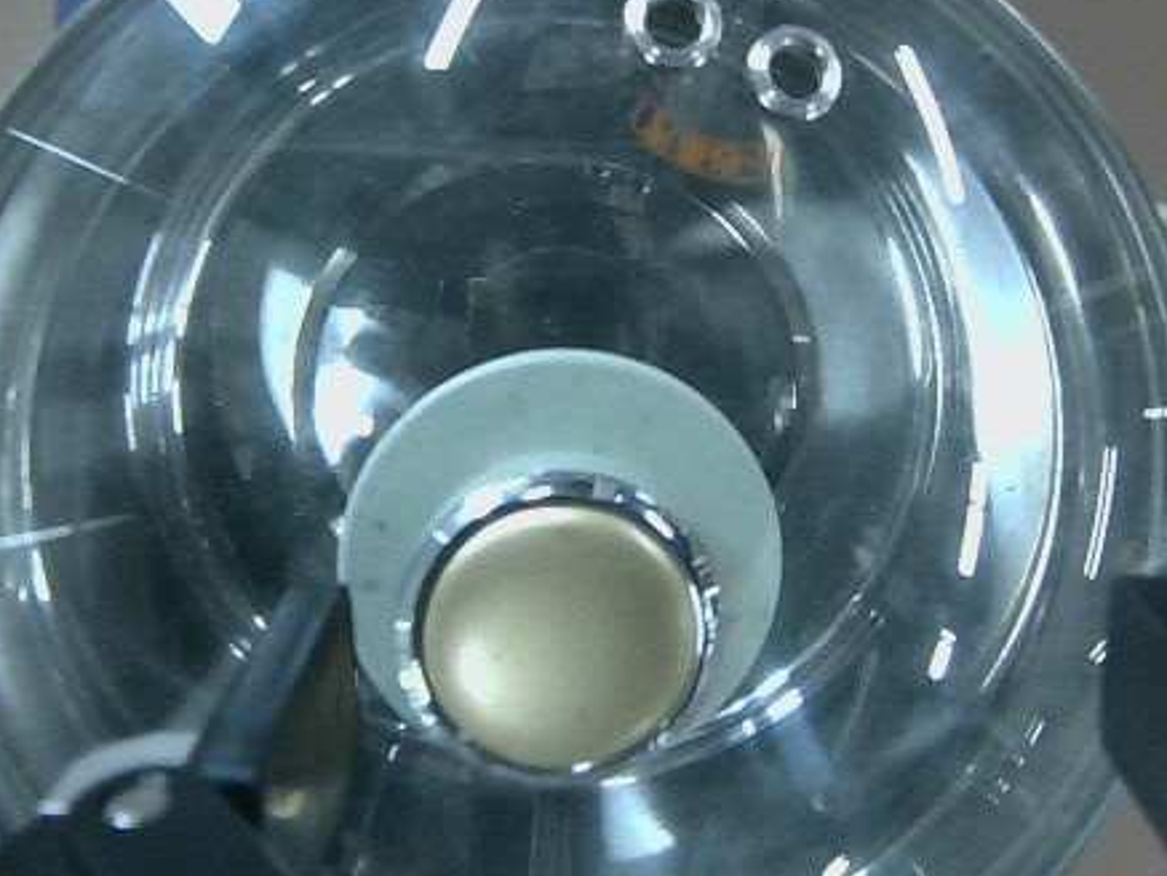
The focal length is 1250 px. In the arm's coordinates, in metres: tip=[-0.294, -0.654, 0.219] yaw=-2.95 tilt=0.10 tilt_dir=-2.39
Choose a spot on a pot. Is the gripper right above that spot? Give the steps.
Pot: at (618, 444)
Spot straight below the gripper: (715, 591)
Error right in the picture: about -0.011 m
Error up in the picture: about 0.016 m
Picture right, in the arm's axes = (cos(yaw), sin(yaw)) = (cos(-2.95), sin(-2.95)) = (-0.982, -0.190)
Picture up, in the arm's axes = (-sin(yaw), cos(yaw)) = (0.190, -0.982)
Move = error right * picture right + error up * picture up = -0.011 * (-0.982, -0.190) + 0.016 * (0.190, -0.982) = (0.014, -0.014) m
Target = tip + move = (-0.294, -0.654) + (0.014, -0.014) = (-0.280, -0.668) m
Length of the move = sqrt(0.014^2 + (-0.014)^2) = 0.01980 m
Lined up (within 0.02 m)? 0.01980 < 0.02, so yes
